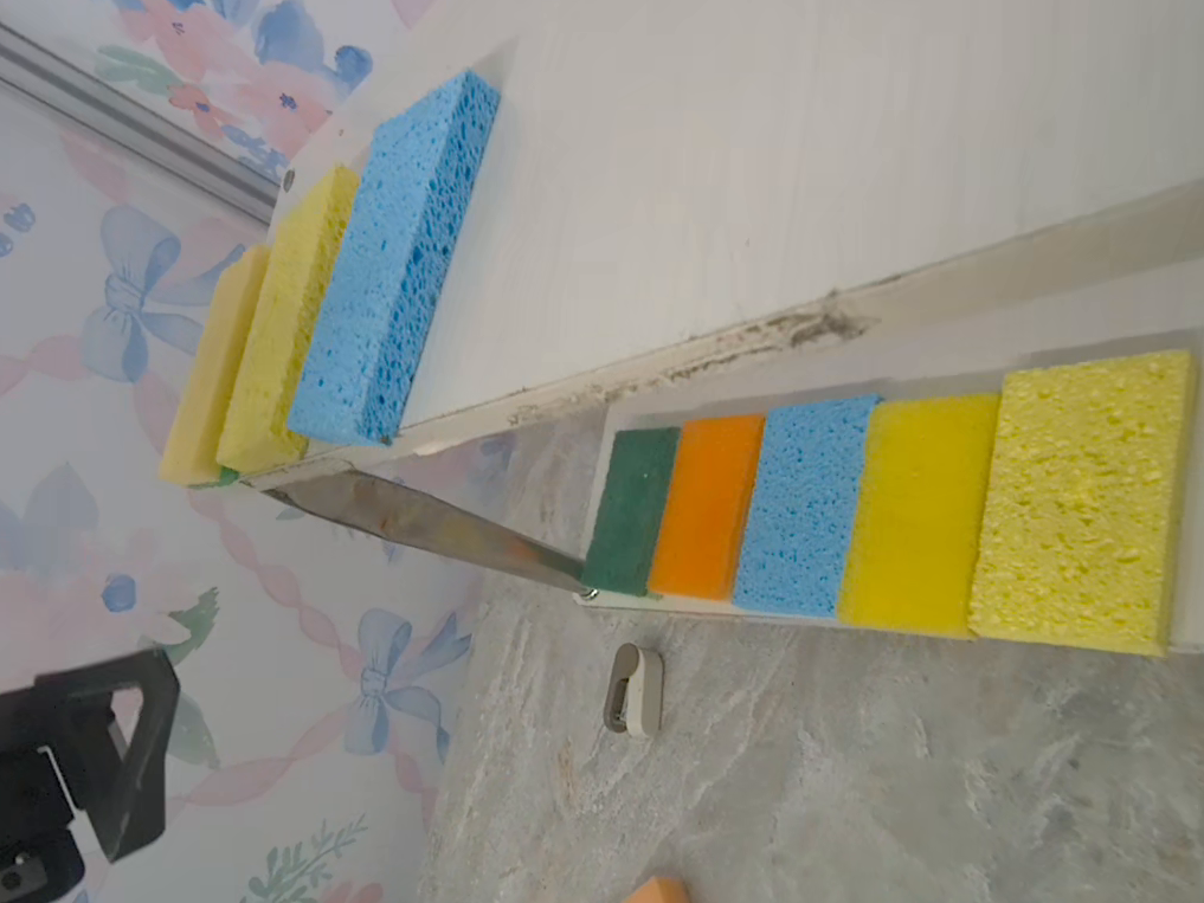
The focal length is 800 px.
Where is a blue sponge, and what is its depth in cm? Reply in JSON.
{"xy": [390, 271], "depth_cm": 27.1}
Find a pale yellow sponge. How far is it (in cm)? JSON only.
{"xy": [1093, 433], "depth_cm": 35.4}
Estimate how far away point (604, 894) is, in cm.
62.0
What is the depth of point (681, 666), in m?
0.619
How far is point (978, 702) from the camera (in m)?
0.444
